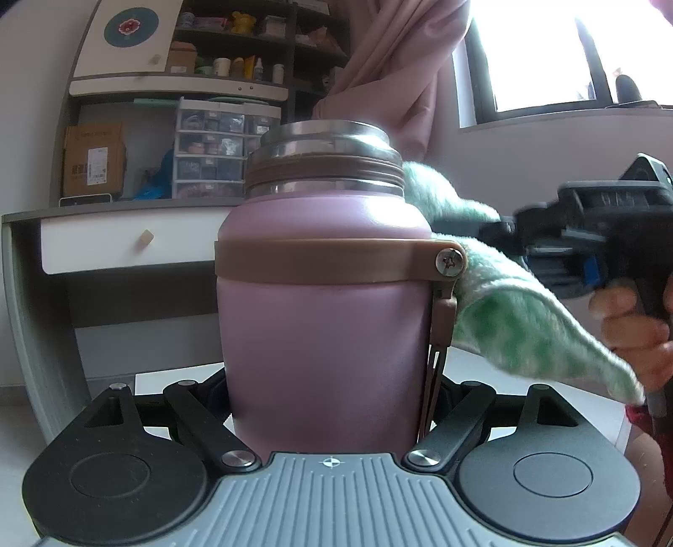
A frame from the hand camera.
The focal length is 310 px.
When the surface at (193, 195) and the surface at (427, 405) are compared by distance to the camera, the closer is the surface at (427, 405).
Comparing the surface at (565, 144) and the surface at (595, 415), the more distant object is the surface at (565, 144).
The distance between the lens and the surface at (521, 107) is six hundred ninety-two millimetres.
